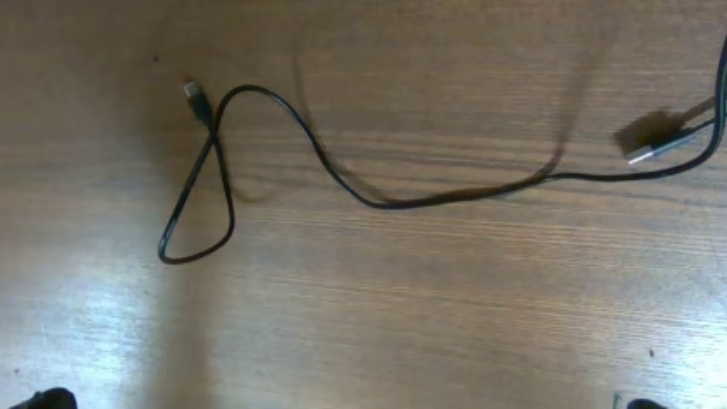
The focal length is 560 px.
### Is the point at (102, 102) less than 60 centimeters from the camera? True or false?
true

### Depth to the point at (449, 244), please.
34.1 centimeters

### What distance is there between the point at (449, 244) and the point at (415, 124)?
7.6 centimeters

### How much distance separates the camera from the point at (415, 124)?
32.4 centimeters

